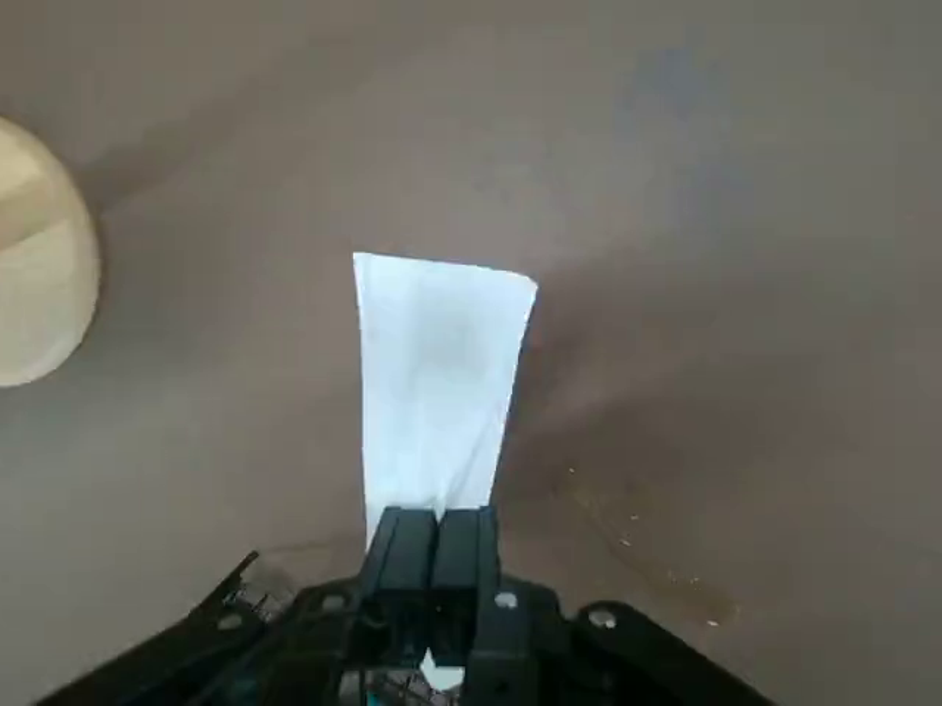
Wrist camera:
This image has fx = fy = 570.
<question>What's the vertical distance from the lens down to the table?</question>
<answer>The camera is 28.1 cm above the table.</answer>
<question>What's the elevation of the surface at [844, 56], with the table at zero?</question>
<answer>Measured up from the table, the surface at [844, 56] is at 0.0 cm.</answer>
